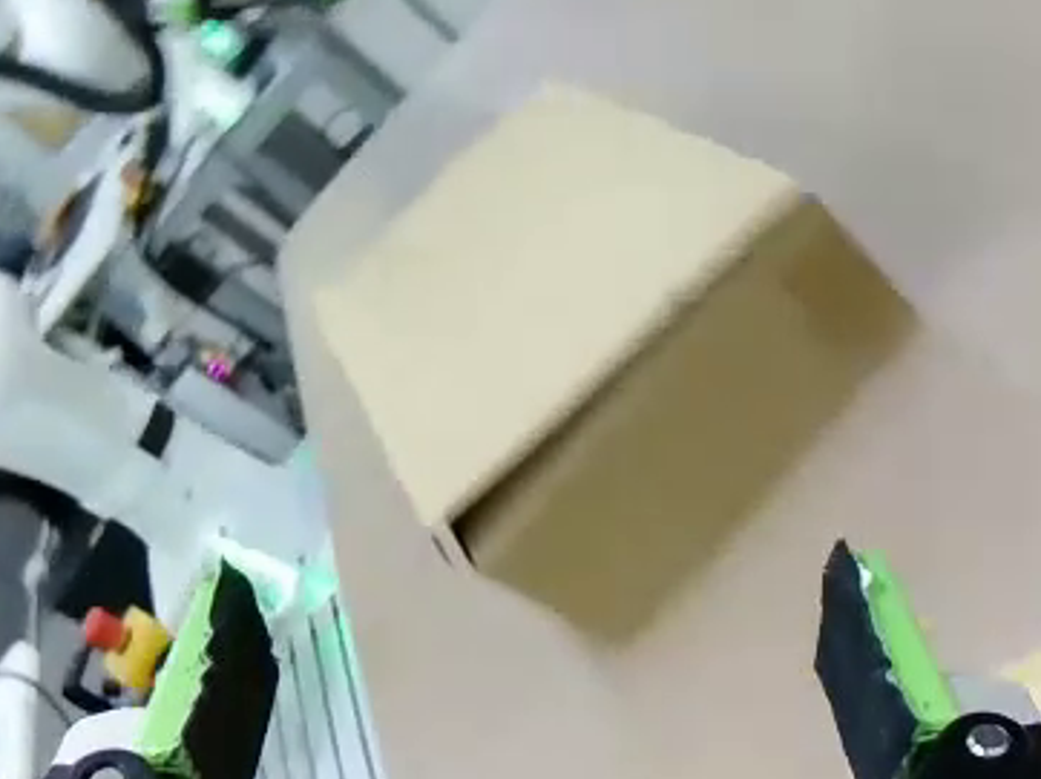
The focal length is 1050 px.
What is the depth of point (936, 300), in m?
0.40
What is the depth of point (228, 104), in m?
2.17
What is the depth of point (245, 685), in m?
0.13
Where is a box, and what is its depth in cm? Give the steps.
Position in the image: (616, 320)
Endpoints: (421, 520), (760, 164)
Apparent span = √((760 − 421)² + (520 − 164)²) = 492 px
Real span ≈ 18.1 cm
Depth = focal length × real span / apparent span = 1050 × 18.1 / 492 = 38.6 cm
